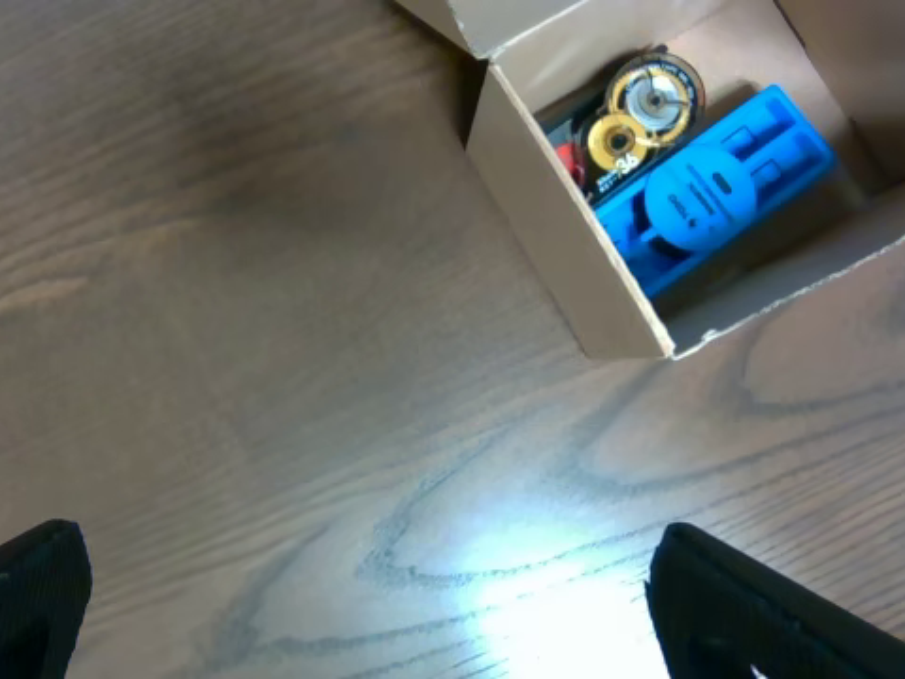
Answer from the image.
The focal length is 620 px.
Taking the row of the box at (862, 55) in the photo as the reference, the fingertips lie below it.
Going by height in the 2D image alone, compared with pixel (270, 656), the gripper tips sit higher.
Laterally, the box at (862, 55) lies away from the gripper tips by 24.5 cm right.
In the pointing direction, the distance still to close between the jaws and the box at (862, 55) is 25.9 cm.
